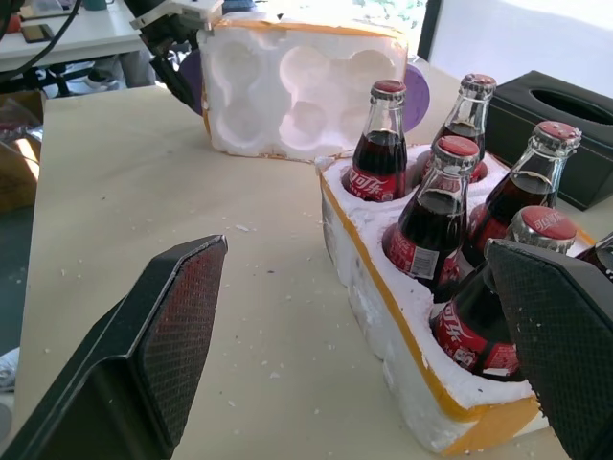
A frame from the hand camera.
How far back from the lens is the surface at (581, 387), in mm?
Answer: Around 65 millimeters.
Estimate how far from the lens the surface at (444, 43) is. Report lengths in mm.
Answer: Around 988 millimeters.
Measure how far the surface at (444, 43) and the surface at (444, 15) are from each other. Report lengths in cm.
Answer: Around 6.6 centimeters.
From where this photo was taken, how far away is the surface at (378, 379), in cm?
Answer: Around 30.2 centimeters.
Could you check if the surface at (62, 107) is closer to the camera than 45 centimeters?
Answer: Nope.
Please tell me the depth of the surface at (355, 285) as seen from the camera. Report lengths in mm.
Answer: Around 320 millimeters.
